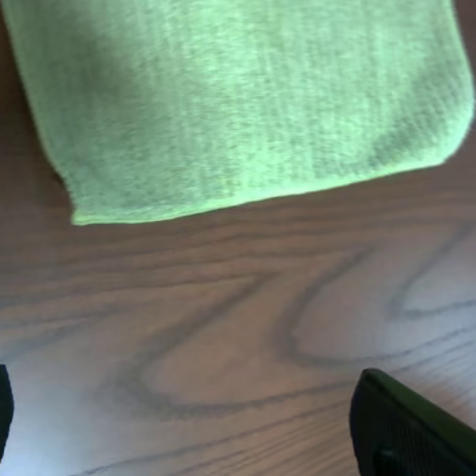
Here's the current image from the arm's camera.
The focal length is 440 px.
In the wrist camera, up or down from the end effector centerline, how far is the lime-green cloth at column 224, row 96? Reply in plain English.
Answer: In the wrist view, the vertical jog that puts the tool tip in line with the lime-green cloth at column 224, row 96 is 34 mm up.
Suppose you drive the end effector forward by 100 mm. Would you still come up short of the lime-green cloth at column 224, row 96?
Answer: yes
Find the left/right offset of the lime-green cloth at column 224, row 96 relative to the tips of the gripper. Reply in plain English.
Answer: For the fingers to line up with the lime-green cloth at column 224, row 96, the hand should shift 25 mm right.
